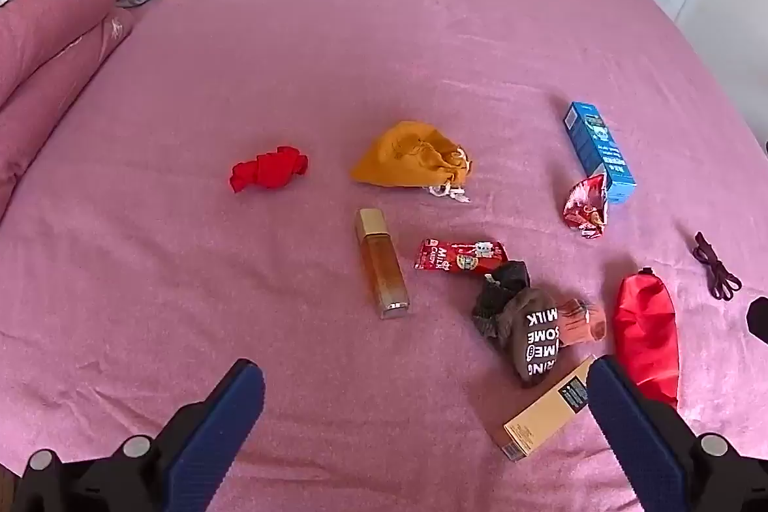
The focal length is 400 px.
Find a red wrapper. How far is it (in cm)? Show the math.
Pixel: (483, 257)
Edge pixels: (417, 254), (507, 259)
Size in pixels = √((507 - 417)² + (259 - 254)²) = 90 px
Real size ≈ 10.1 cm
Depth = focal length × real size / size in pixels = 400 × 10.1 / 90 = 44.9 cm
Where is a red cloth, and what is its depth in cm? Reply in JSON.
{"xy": [643, 321], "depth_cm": 43.3}
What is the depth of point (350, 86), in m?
0.60
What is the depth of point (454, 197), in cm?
50.0
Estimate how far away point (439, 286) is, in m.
0.44
